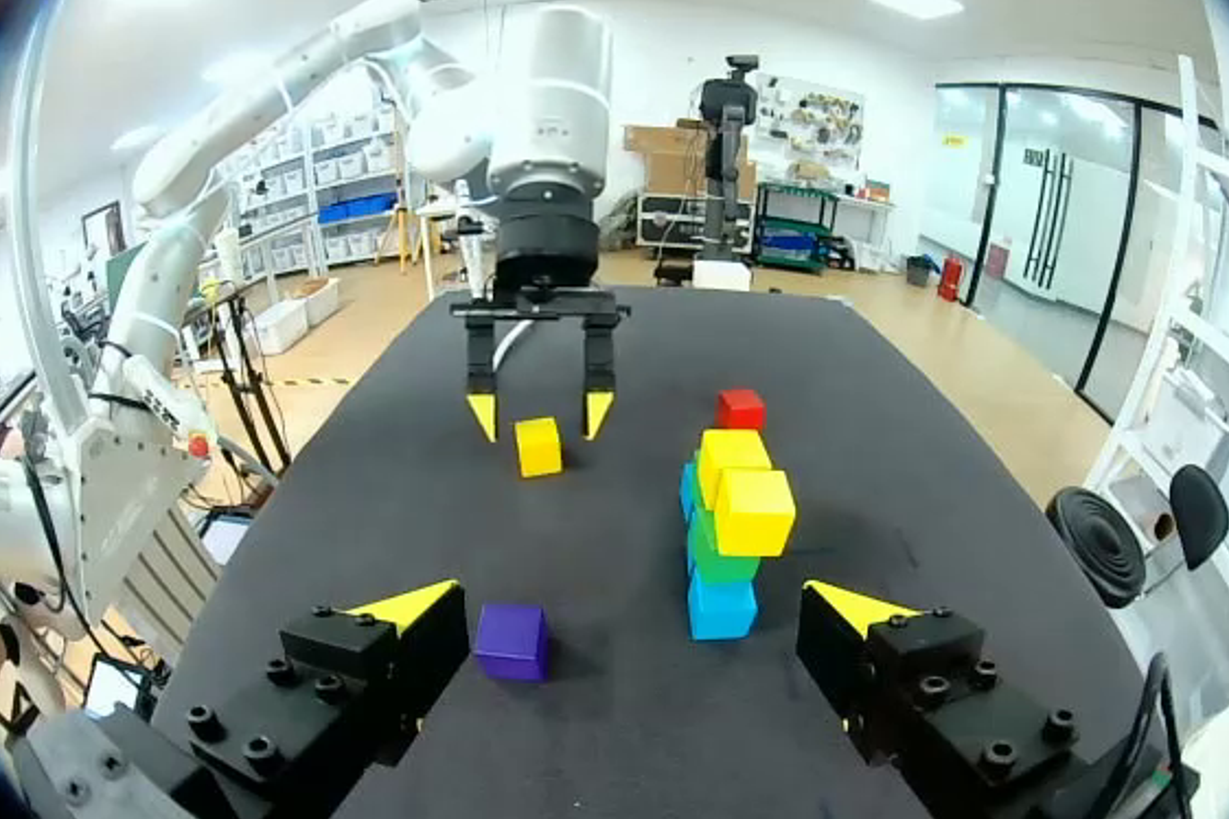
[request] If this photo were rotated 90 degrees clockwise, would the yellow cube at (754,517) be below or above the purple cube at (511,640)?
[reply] below
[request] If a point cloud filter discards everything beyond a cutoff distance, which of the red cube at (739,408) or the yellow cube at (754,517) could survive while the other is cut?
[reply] the yellow cube
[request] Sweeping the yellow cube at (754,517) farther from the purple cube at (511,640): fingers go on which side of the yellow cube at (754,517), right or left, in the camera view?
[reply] left
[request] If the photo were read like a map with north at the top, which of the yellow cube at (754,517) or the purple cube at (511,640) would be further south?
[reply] the purple cube
